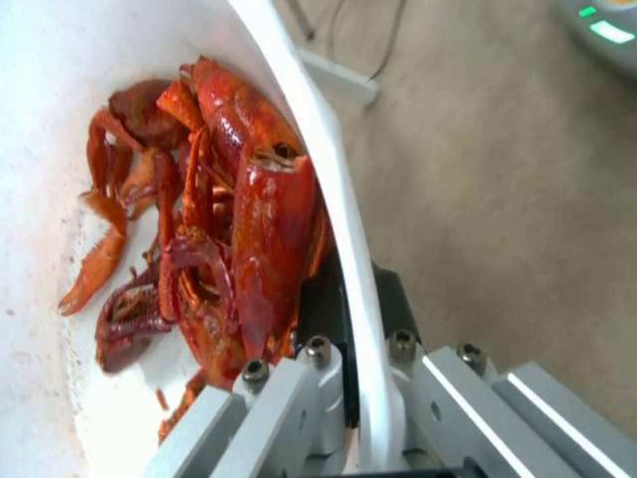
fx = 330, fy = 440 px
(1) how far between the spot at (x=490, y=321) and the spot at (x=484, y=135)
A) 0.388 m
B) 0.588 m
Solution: A) 0.388 m
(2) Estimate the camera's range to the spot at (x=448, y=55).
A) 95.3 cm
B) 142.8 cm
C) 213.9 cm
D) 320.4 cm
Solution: A) 95.3 cm
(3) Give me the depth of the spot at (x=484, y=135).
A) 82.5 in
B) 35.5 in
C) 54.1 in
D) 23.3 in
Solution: B) 35.5 in
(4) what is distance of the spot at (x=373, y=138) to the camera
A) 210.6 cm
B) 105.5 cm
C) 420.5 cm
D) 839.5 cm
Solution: B) 105.5 cm
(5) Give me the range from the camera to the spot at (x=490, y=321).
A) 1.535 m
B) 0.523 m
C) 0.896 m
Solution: C) 0.896 m
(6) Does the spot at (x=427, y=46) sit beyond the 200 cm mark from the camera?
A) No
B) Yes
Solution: A) No
